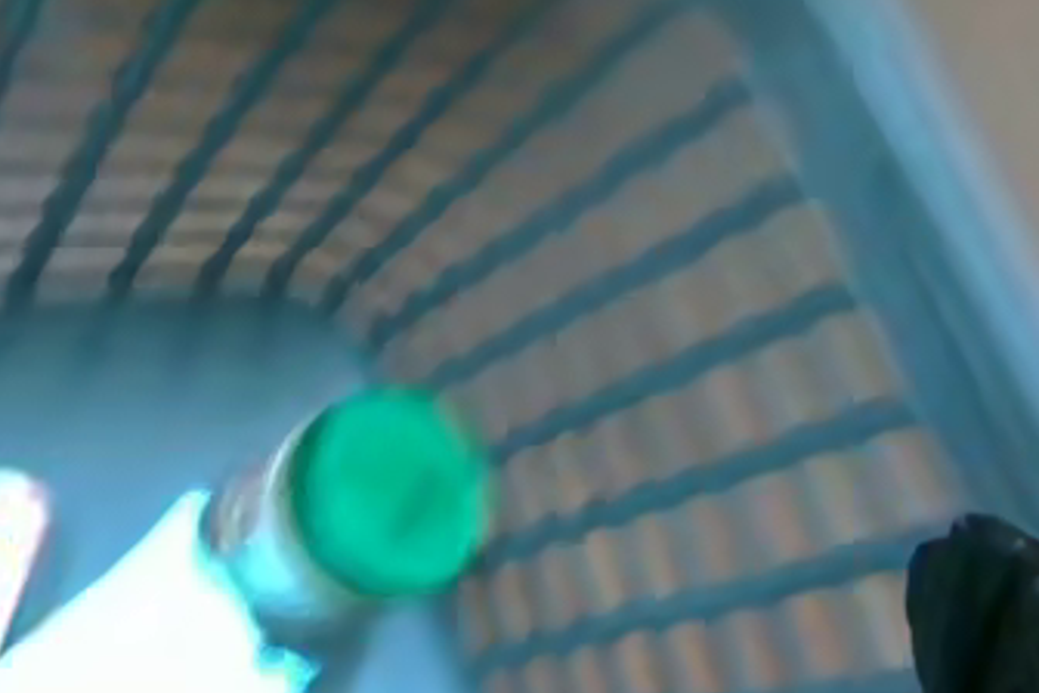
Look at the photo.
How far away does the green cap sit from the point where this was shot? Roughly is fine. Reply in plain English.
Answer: From the viewpoint of this photo, the green cap is 31 centimeters away.
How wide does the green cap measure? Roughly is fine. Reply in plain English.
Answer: From the image, the width of the green cap is estimated at 6 centimeters.
